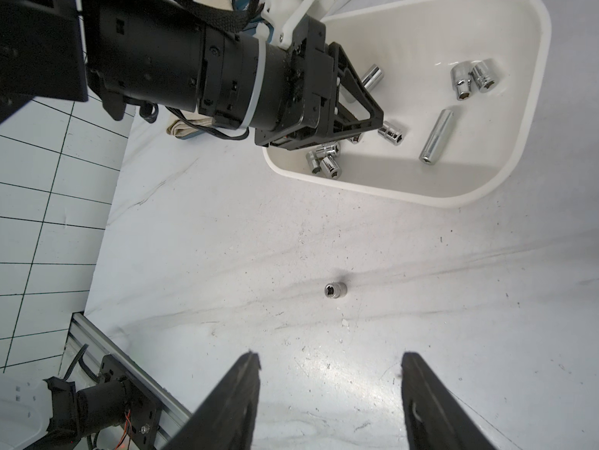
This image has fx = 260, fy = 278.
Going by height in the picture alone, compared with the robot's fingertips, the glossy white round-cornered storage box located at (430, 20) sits higher.
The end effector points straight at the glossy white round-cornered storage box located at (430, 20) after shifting 3.5 inches to the right and 5.3 inches up.
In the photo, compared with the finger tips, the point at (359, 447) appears lower.
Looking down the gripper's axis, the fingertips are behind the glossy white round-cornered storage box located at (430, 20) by 8.8 inches.
